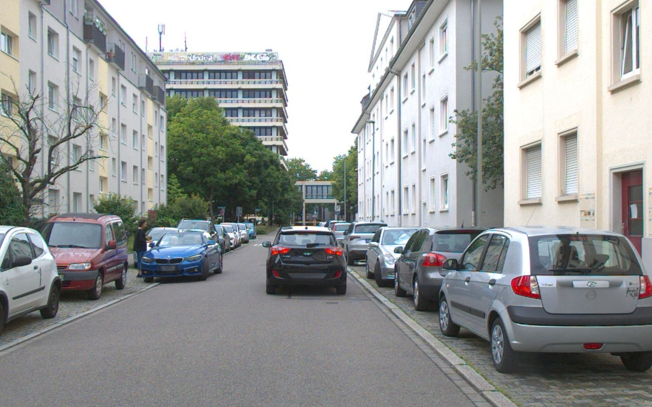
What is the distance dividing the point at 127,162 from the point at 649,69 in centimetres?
4831

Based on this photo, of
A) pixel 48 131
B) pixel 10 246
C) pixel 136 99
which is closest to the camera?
pixel 10 246

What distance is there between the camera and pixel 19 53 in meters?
34.4

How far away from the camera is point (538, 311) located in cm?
711

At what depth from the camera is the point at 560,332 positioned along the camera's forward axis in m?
7.05

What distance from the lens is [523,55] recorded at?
20142 mm

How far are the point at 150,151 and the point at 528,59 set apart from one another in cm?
4991

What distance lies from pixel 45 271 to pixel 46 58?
29501 millimetres

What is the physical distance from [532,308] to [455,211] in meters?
21.5

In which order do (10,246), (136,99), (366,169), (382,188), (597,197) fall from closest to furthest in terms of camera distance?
(10,246) < (597,197) < (382,188) < (136,99) < (366,169)

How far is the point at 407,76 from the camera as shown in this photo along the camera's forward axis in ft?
132

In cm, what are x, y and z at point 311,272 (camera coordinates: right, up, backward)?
(-32, -139, -1515)

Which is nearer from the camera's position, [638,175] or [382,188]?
[638,175]

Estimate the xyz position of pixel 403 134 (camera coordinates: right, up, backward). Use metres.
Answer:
(4.54, 3.82, -42.05)

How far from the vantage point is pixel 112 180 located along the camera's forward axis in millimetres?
51436

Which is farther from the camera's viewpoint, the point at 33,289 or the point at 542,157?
the point at 542,157

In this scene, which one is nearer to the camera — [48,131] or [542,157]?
[542,157]

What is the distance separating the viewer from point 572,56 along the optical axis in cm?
1642

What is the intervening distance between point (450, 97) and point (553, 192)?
480 inches

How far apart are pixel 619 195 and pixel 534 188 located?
4.99 m

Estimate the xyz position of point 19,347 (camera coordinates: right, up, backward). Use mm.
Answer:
(-4037, -1812, -9461)

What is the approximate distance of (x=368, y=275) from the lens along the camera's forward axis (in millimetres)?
21284

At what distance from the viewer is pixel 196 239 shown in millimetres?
22210
